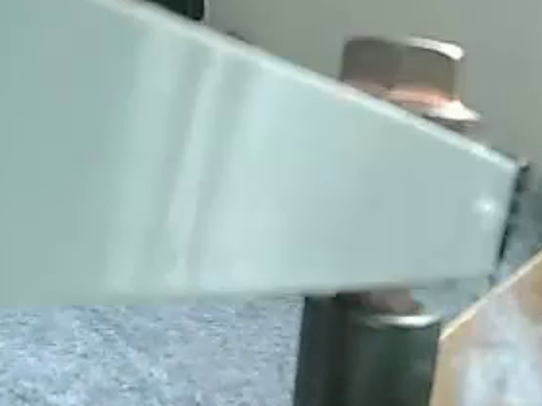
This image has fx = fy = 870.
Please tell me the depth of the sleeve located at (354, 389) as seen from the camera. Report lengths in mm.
Roughly 104 mm.

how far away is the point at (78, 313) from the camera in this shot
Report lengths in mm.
Roughly 372 mm.

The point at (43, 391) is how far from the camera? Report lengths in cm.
Roughly 32.4 cm.

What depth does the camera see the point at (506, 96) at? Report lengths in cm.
Roughly 53.7 cm.

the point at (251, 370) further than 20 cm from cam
Yes.

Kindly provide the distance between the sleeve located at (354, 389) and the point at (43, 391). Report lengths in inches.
Roughly 9.5 in.

